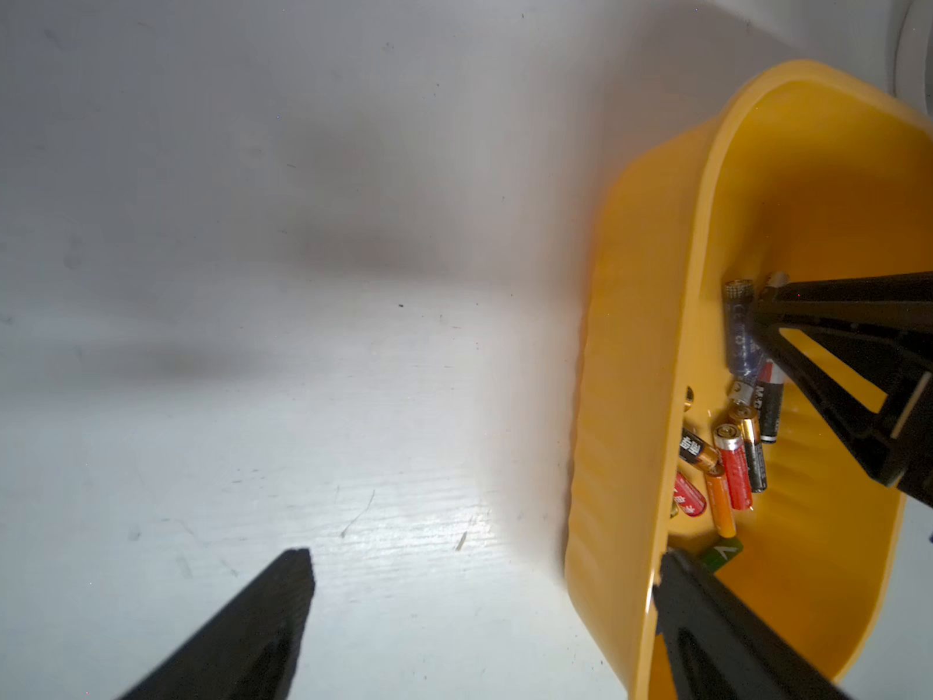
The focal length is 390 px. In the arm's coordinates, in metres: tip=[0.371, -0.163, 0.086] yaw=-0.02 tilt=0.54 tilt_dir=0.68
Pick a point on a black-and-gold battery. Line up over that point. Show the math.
Black-and-gold battery: pixel (743, 416)
Where the gripper would land: (415, 454)
Gap right in the picture ≈ 0.183 m
Gap up in the picture ≈ -0.006 m (measured in the arm's xy plane; from this camera angle, the point appears above the landing spot)
Picture right, in the arm's axes = (cos(yaw), sin(yaw)) = (cos(-0.02), sin(-0.02)) = (1.000, -0.020)
Picture up, in the arm's axes = (-sin(yaw), cos(yaw)) = (0.020, 1.000)
Move = gap right × picture right + gap up × picture up = 0.183 × (1.000, -0.020) + (-0.006) × (0.020, 1.000) = (0.183, -0.010) m
Goal = tip + move = (0.371, -0.163) + (0.183, -0.010) = (0.554, -0.173) m
Distance to move = √(0.183² + (-0.010)²) = 0.183 m
Lined up before moving (within 0.02 m)? 0.183 ≥ 0.02, so no
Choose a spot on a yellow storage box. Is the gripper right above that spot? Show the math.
Yellow storage box: pixel (809, 185)
Where the gripper would land: (415, 454)
Gap right in the picture ≈ 0.200 m
Gap up in the picture ≈ 0.110 m
Picture right, in the arm's axes = (cos(yaw), sin(yaw)) = (cos(-0.02), sin(-0.02)) = (1.000, -0.020)
Picture up, in the arm's axes = (-sin(yaw), cos(yaw)) = (0.020, 1.000)
Move = gap right × picture right + gap up × picture up = 0.200 × (1.000, -0.020) + 0.110 × (0.020, 1.000) = (0.202, 0.106) m
Goal = tip + move = (0.371, -0.163) + (0.202, 0.106) = (0.573, -0.057) m
Distance to move = √(0.202² + 0.106²) = 0.228 m
Lined up (within 0.02 m)? 0.228 ≥ 0.02, so no
